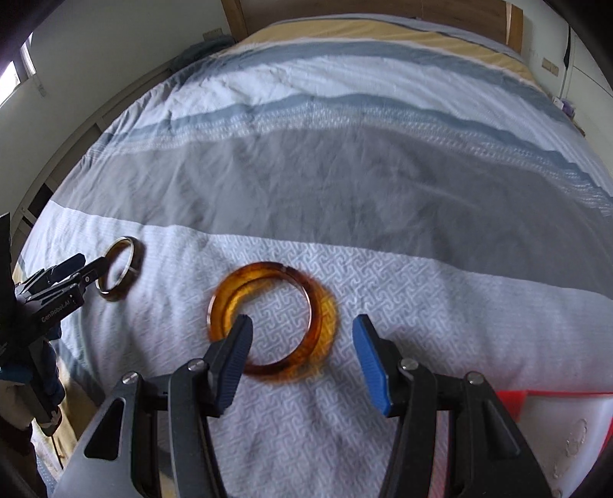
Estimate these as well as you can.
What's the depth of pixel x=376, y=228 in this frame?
16.0 centimetres.

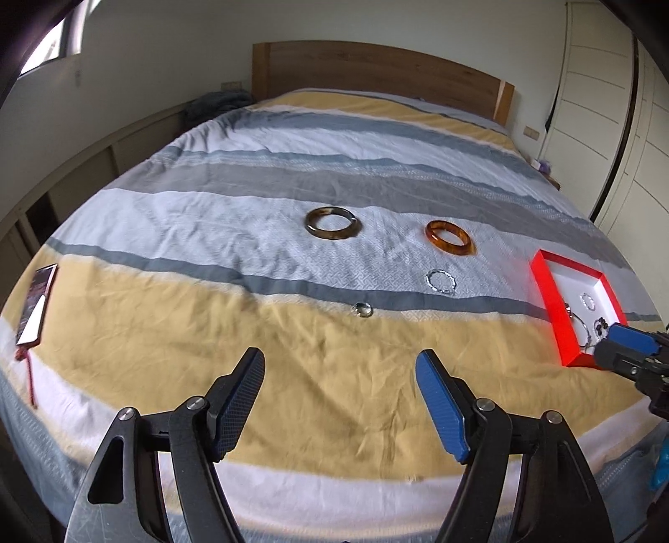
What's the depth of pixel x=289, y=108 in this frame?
106.5 centimetres.

